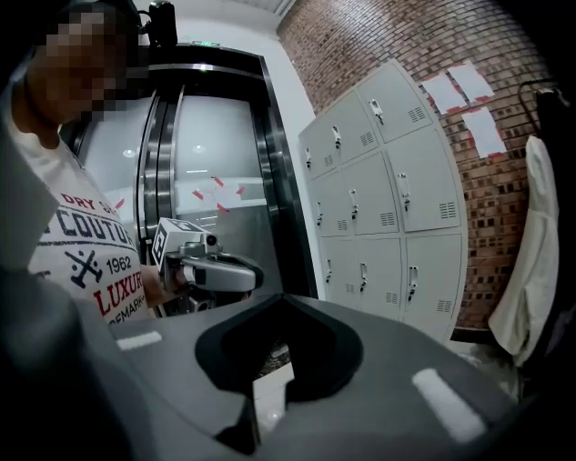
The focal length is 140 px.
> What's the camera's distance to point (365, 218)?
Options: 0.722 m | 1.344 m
0.722 m
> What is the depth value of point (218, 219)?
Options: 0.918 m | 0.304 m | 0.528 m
0.918 m
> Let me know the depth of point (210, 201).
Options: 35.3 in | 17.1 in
35.3 in
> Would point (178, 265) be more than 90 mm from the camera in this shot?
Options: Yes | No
Yes
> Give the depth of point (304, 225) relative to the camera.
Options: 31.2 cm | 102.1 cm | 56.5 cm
102.1 cm
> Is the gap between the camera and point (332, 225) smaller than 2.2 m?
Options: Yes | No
Yes
